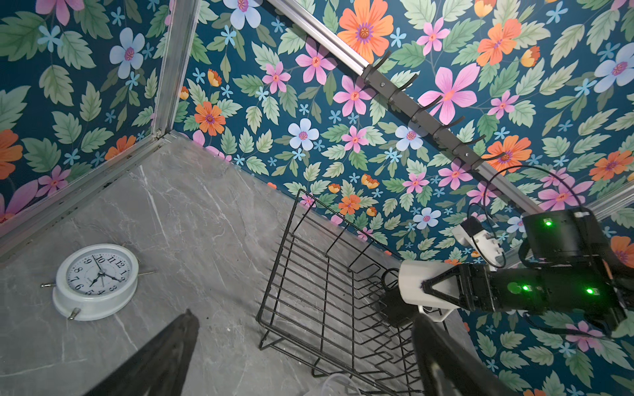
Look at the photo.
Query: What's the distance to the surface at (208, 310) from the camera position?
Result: 14.9 inches from the camera.
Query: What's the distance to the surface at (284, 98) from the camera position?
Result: 23.1 inches from the camera.
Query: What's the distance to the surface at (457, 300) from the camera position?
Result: 14.5 inches from the camera.
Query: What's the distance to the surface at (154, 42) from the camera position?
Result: 18.7 inches from the camera.
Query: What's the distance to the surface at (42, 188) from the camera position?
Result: 15.2 inches from the camera.
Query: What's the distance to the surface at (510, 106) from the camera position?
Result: 21.5 inches from the camera.
